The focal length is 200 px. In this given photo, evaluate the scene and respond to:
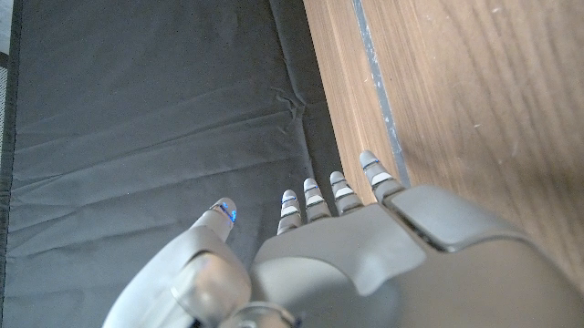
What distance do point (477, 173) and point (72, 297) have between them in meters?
0.70

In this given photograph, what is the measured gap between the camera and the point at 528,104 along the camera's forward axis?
0.10m

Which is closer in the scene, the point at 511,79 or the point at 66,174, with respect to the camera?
the point at 511,79

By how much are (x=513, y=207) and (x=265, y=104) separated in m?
0.45

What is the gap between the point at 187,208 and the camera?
0.45 m

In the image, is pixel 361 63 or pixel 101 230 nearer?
pixel 361 63

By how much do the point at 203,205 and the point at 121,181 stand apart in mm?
204

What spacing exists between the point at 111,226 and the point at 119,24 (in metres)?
0.50

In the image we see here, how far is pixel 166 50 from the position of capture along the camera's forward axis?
0.53m

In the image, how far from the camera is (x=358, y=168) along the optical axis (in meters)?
0.39

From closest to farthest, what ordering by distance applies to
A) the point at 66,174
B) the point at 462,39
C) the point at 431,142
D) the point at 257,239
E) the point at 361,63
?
the point at 462,39
the point at 431,142
the point at 361,63
the point at 257,239
the point at 66,174

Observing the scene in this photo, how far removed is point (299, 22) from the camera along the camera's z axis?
52.5 cm

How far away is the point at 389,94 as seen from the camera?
0.21m

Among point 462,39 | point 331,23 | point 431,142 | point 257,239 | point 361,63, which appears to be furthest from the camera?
point 257,239

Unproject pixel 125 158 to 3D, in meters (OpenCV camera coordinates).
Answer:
(-0.386, -0.023, 0.483)

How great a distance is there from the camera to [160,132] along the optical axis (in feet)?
1.61

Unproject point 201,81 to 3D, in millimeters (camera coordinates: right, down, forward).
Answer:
(-217, -203, 510)

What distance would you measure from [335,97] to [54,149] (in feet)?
2.25

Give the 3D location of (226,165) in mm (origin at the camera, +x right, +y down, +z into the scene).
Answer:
(-140, -9, 467)

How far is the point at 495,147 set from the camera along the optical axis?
0.12 meters

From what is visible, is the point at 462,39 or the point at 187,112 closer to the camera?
the point at 462,39

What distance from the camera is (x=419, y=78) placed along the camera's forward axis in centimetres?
16.4

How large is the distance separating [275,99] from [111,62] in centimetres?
45.0
